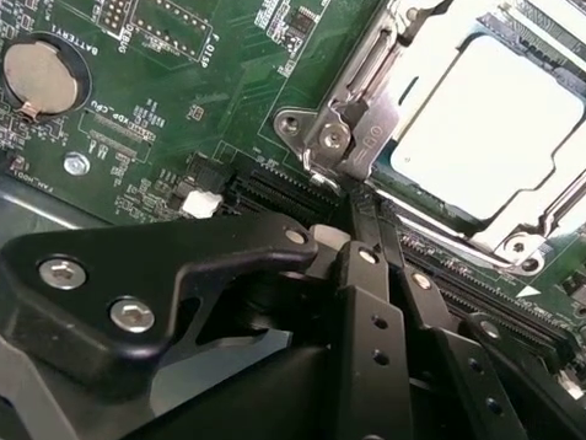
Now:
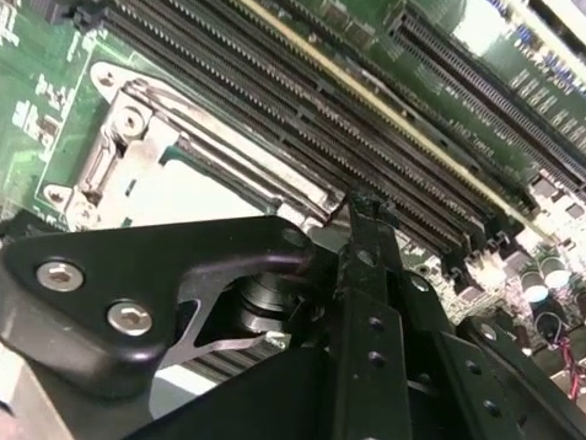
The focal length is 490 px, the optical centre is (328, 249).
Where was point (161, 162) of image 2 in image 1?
[459, 47]
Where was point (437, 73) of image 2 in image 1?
out of view
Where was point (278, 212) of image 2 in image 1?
out of view
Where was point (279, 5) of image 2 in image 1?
out of view
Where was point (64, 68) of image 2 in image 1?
out of view
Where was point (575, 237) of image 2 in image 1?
out of view
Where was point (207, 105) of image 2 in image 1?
out of view
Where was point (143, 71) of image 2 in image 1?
out of view
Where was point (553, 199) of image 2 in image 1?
out of view
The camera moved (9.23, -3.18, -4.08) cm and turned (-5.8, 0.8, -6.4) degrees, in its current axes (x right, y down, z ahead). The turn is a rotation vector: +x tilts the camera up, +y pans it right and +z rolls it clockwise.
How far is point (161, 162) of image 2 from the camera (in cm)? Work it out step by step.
Same point in image 1: (459, 47)
Lens distortion: small
Corrected for the turn = (459, 47) rotated by (5.8, -0.8, 6.4) degrees = (483, 4)
Disparity in x = 483 − 161 = 322 px
Pixels from centre = 483 − 328 = 155 px
Depth = (focal length × move right − pixels from centre × move ahead) / disparity = (490 × 9.23 − 155 × (-4.08)) / 322 = (4522.7 − (-632.4)) / 322 = 5155.1 / 322 = 16.0 cm
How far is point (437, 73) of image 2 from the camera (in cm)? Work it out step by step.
Same point in image 1: out of view, so can't triangulate
Depth by eye ≈ 13.0 cm
